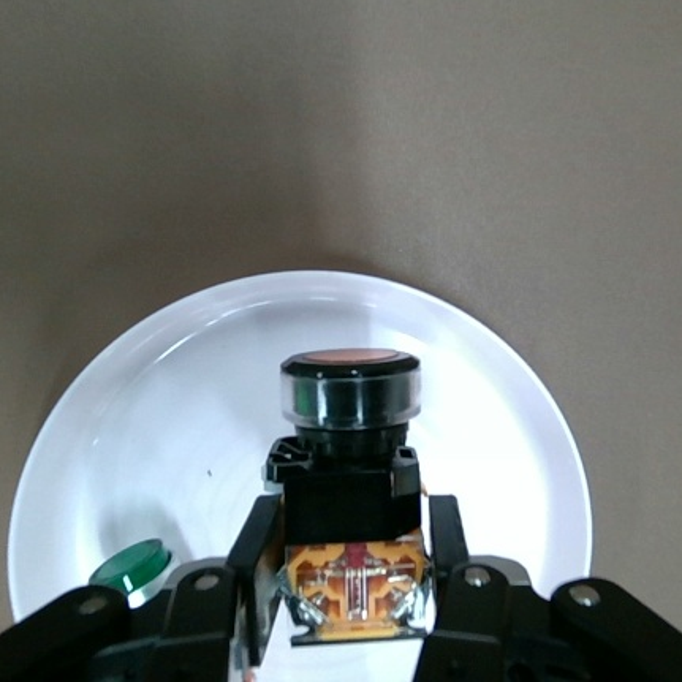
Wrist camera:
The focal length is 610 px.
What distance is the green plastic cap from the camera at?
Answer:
Around 17.9 centimetres
